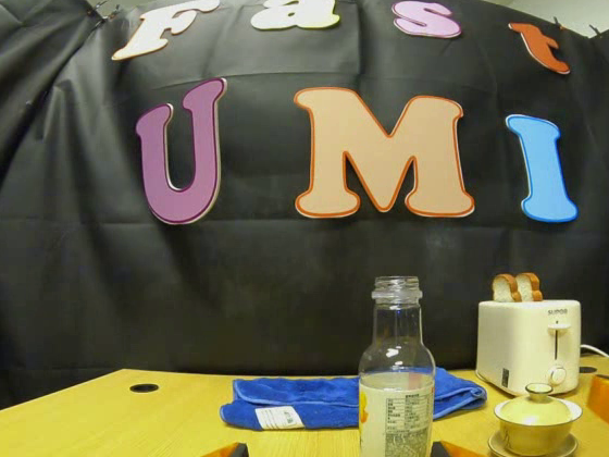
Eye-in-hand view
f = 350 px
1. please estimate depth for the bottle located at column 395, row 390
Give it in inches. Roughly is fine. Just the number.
8
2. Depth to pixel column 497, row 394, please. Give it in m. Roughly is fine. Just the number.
0.43
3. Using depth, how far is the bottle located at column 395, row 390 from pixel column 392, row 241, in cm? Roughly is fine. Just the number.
44
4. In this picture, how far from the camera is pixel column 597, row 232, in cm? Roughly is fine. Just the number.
59
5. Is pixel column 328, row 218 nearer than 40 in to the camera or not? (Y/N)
Y
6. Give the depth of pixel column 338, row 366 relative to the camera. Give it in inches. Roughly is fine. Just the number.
25
